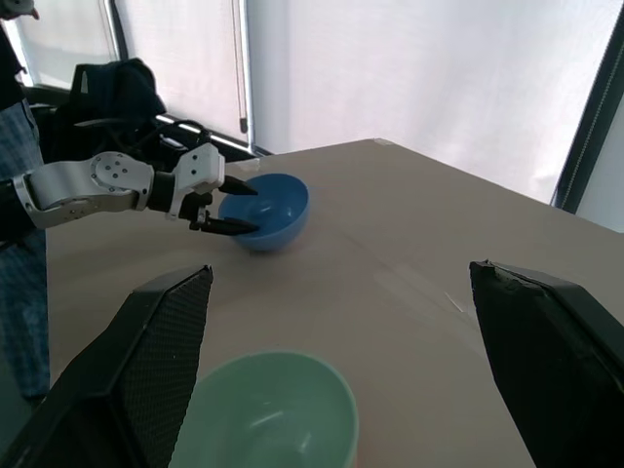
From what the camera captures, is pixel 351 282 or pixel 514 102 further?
pixel 514 102

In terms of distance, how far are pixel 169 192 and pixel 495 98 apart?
771 millimetres

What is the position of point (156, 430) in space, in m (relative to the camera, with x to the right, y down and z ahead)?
(-0.026, 0.035, 0.068)

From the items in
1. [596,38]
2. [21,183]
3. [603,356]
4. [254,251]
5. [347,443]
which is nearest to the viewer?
[603,356]

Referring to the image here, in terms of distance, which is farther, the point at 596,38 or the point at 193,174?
the point at 596,38

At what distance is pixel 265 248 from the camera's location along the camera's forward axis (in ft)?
1.639

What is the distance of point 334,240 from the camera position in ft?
1.766

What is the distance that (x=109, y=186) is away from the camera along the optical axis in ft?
1.345

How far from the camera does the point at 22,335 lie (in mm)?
993

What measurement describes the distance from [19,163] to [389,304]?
2.809 ft

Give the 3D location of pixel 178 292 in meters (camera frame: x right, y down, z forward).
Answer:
(-0.026, 0.012, 0.080)

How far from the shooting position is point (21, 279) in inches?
34.55

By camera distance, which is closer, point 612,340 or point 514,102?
point 612,340

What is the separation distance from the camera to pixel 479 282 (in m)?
0.096

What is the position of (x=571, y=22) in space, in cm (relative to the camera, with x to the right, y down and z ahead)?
(50.9, -40.4, 72.6)

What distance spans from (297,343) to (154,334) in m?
0.319

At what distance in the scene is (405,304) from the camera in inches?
16.76

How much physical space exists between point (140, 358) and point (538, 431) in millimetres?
74

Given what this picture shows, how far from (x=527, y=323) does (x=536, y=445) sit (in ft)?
0.075

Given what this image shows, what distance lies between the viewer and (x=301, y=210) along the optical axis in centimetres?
53.8

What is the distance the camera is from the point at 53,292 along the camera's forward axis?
1.439 ft

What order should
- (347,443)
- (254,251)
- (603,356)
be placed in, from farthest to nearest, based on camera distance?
(254,251)
(347,443)
(603,356)
